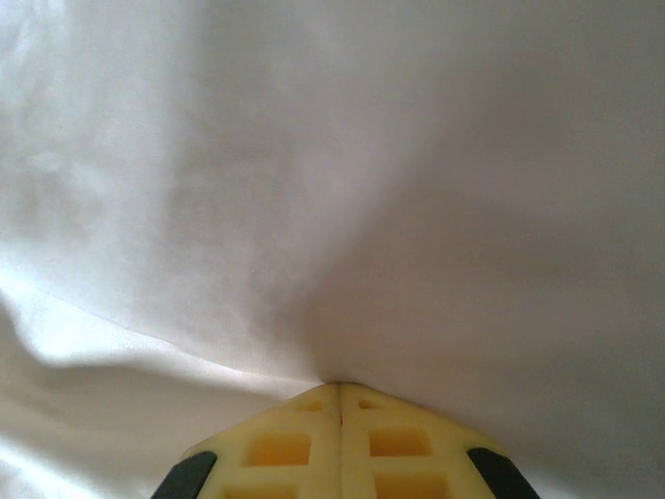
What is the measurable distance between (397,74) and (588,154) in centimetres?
3.0

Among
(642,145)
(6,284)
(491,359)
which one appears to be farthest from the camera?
(6,284)

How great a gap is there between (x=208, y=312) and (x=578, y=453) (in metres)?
0.084

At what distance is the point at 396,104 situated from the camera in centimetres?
6.5

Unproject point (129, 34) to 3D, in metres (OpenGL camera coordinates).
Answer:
(-0.041, 0.043, -0.080)

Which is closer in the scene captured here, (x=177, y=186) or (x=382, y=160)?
(x=382, y=160)

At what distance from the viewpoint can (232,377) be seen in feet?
0.338

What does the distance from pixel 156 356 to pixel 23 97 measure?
0.240ft

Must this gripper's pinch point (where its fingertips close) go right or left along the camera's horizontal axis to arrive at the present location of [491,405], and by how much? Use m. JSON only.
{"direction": "right", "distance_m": 0.029}

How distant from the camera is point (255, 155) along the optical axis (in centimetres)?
7.9

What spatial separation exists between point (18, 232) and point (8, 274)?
1.9 cm

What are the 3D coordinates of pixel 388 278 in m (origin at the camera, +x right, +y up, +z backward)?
(0.010, -0.005, -0.077)

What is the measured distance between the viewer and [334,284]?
0.083 m

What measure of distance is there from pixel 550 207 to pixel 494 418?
0.143ft

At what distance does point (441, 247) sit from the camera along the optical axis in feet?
0.233

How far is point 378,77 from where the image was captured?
64mm

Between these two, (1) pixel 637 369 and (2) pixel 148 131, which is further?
(2) pixel 148 131

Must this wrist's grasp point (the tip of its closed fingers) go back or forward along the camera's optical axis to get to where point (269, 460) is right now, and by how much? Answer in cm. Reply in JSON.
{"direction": "back", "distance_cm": 2.4}

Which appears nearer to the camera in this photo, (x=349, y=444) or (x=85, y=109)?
(x=349, y=444)

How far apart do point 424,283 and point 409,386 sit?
24 mm

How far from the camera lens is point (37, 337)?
0.128 meters

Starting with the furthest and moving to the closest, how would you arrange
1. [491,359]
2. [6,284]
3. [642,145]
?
[6,284] > [491,359] > [642,145]

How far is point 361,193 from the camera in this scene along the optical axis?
0.073 metres

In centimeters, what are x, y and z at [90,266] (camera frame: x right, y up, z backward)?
(-6.9, -0.5, -11.3)

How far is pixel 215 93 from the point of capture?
0.077 meters

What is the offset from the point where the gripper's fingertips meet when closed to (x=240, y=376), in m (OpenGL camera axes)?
(-0.025, 0.003, -0.009)

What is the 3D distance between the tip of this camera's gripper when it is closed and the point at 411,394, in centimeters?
1.8
